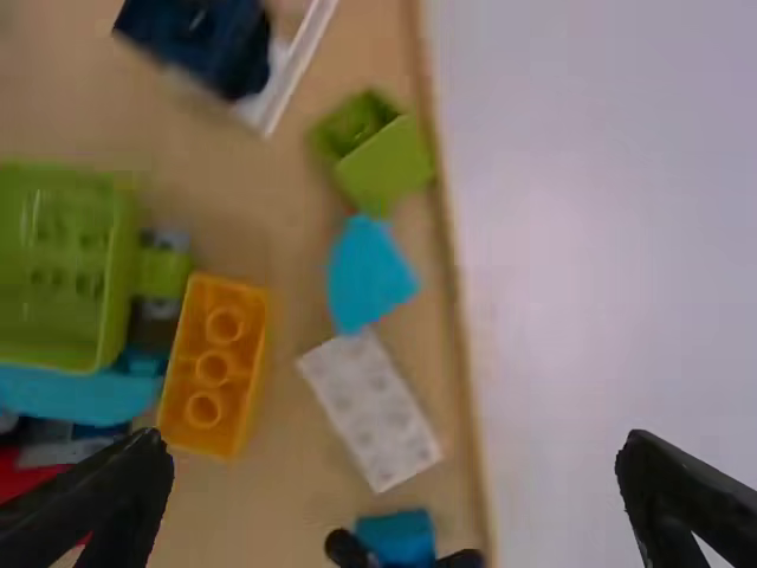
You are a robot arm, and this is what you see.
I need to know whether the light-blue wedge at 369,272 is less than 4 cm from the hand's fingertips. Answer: No.
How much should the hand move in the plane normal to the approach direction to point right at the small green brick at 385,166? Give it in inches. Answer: Left: 0.1 in, up: 1.5 in.
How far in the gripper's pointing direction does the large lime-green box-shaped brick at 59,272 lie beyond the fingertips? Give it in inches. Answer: 2.8 in.
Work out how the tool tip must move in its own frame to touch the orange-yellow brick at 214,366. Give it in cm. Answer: Left: 6.4 cm, down: 2.7 cm, forward: 6.9 cm.
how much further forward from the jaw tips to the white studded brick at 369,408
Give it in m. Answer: 0.077 m.
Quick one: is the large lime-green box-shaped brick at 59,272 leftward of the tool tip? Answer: Yes.
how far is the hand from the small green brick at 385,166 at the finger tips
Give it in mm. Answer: 105 mm.
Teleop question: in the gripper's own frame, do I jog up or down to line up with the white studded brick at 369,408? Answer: Down.
